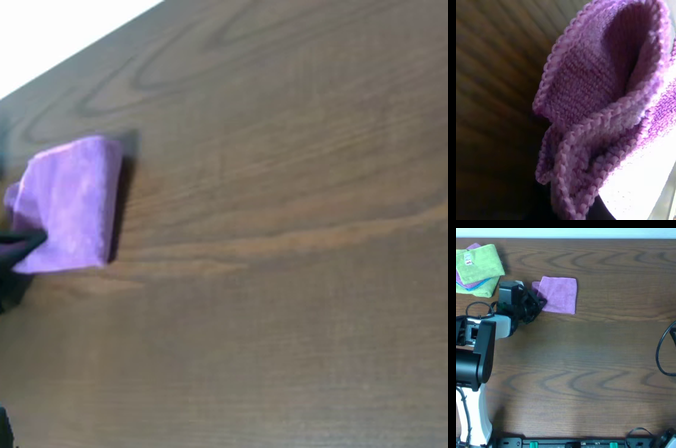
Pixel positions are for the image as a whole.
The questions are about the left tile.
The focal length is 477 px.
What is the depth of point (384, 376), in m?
0.28
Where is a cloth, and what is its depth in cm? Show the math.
Location: (72, 205)
Edge pixels: (61, 144), (75, 268)
Size in pixels = sqrt((75 - 61)^2 + (268 - 144)^2) = 125 px
True size ≈ 13.1 cm
Depth = focal length * true size / size in pixels = 477 * 13.1 / 125 = 50.0 cm
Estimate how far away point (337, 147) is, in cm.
34.5
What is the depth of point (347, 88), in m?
0.36
